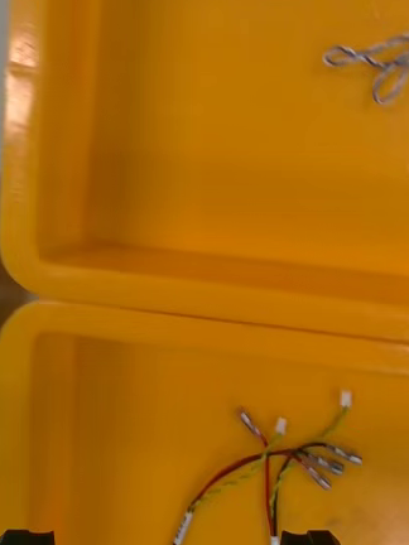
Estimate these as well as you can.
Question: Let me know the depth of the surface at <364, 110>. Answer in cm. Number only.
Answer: 26.1

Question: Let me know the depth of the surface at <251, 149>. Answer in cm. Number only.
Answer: 26.6

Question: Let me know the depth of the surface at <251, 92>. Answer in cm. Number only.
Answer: 26.2

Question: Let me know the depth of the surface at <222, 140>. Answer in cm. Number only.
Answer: 26.6

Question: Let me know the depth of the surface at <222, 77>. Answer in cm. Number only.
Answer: 26.1

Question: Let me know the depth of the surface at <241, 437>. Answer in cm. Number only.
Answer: 28.7

